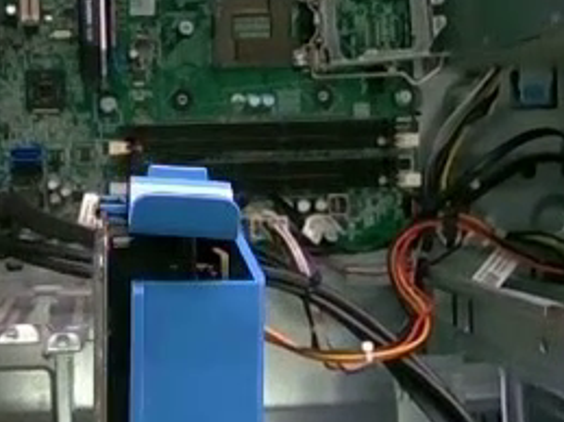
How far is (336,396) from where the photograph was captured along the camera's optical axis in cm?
48.8

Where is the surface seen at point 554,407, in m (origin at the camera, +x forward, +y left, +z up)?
(0.362, -0.102, -0.075)

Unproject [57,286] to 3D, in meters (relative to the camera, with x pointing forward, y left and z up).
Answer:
(0.440, 0.116, -0.039)

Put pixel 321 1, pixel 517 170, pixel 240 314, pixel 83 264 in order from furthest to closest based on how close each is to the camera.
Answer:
pixel 517 170 → pixel 321 1 → pixel 83 264 → pixel 240 314

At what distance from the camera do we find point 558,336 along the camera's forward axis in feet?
1.16

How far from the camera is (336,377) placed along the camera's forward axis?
48.8 cm

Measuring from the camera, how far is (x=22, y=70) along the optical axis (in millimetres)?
428

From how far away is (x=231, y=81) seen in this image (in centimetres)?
45.3

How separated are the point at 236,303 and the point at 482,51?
31.8 cm

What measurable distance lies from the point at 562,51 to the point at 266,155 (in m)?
0.15

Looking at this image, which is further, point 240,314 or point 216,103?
point 216,103

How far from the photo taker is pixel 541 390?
14.60 inches

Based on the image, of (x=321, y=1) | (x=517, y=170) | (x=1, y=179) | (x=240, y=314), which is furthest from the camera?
(x=517, y=170)

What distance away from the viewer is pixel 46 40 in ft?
1.41

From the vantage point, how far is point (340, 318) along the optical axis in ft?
1.32

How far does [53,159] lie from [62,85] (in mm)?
39

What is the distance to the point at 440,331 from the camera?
0.45 m

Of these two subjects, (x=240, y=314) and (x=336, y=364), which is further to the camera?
(x=336, y=364)

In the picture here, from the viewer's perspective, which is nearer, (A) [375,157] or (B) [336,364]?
(B) [336,364]

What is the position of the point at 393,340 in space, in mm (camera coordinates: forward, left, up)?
(395, -46, -56)

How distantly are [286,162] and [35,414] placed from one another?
18.8 cm

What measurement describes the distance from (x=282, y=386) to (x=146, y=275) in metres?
0.36

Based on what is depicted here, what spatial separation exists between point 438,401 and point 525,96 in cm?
19.1
